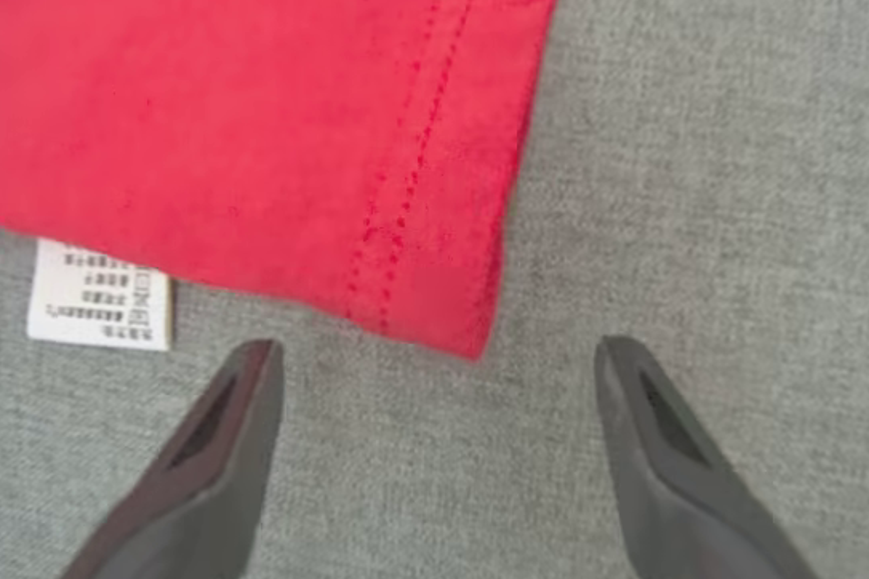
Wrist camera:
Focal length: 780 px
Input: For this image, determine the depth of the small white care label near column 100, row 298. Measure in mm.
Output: 122 mm.
